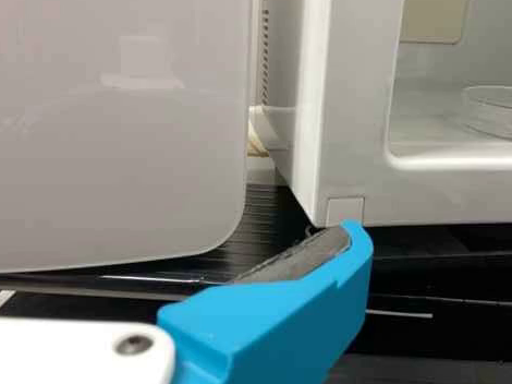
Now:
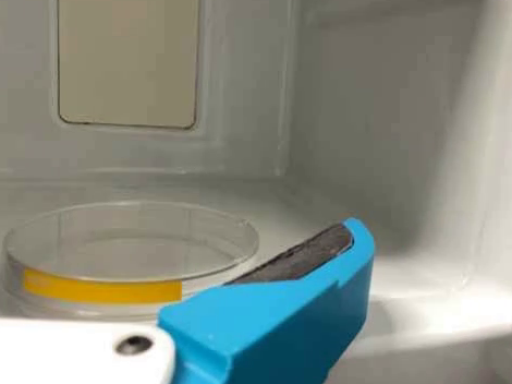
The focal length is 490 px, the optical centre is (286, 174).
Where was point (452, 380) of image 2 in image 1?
out of view
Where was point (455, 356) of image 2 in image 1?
out of view
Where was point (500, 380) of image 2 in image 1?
out of view
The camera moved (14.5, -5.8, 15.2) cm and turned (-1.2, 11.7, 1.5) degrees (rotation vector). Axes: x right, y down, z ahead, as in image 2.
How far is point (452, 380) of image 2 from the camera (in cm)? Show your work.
In image 1: out of view, so can't triangulate
Estimated depth ~ 15.3 cm
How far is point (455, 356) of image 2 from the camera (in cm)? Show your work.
In image 1: out of view, so can't triangulate
Estimated depth ~ 15.2 cm
